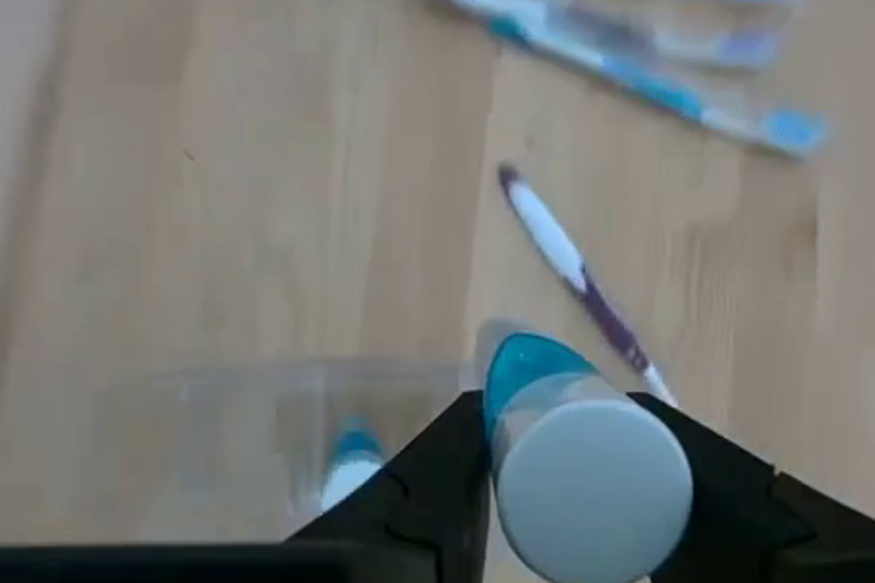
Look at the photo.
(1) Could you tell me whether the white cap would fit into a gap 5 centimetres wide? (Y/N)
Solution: Y
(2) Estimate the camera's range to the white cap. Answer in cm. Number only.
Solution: 7.4
